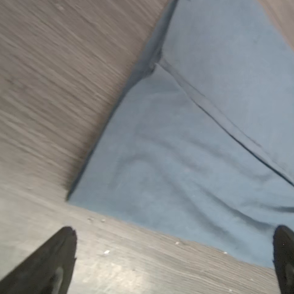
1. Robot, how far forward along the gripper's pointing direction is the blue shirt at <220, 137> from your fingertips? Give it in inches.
5.1 in
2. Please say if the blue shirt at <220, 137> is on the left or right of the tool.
right
